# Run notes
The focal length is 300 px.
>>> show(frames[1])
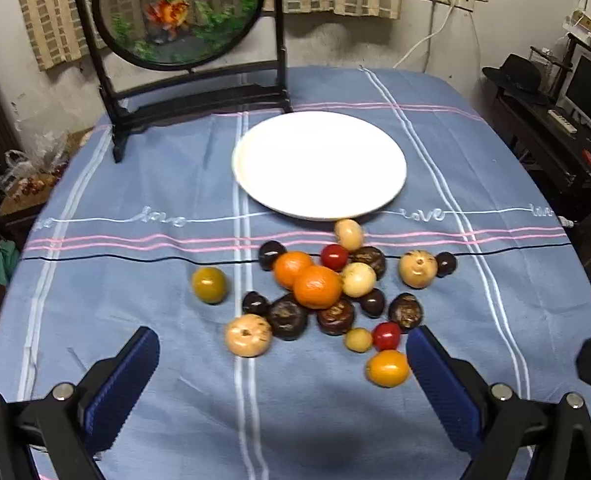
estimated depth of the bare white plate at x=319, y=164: 464 mm
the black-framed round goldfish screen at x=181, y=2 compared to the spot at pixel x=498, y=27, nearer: the black-framed round goldfish screen at x=181, y=2
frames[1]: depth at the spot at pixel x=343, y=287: 313 mm
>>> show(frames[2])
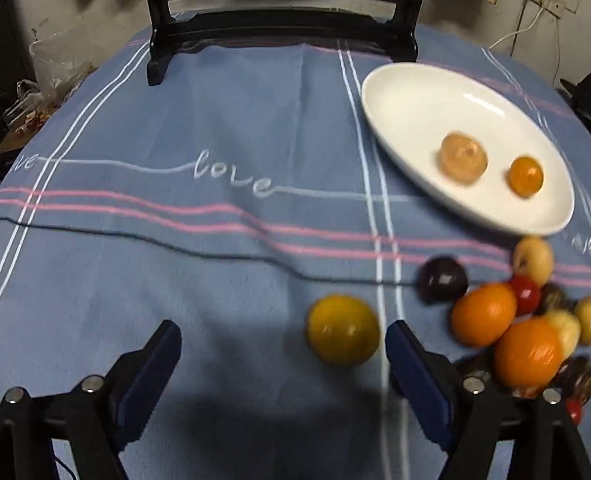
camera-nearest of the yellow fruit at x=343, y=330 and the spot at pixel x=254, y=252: the yellow fruit at x=343, y=330
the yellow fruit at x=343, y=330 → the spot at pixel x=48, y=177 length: 285 mm
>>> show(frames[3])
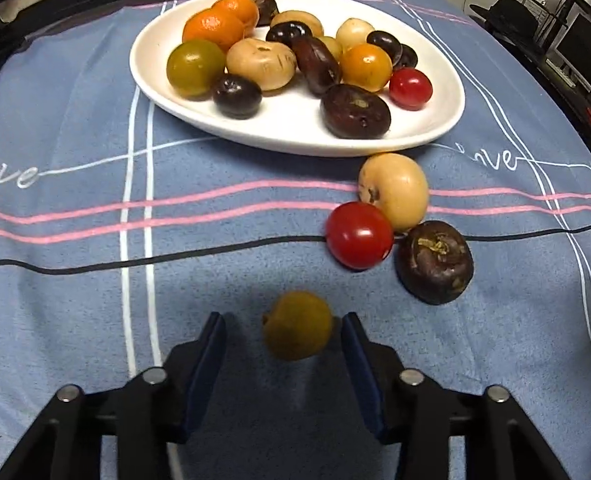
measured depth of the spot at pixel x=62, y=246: 128 mm
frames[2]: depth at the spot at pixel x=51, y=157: 223 mm
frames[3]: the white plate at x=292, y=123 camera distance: 177 mm
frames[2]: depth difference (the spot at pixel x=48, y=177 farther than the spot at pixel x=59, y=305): 50 mm
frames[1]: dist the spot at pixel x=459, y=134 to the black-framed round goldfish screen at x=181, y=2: 563 mm
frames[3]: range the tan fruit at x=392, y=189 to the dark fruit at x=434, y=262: 40 mm
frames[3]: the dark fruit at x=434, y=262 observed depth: 133 mm
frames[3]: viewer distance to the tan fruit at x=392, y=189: 137 mm
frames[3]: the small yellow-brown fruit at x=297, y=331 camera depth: 113 mm
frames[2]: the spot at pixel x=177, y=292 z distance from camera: 175 mm
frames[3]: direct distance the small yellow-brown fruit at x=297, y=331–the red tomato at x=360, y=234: 50 mm
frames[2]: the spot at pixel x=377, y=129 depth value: 225 mm
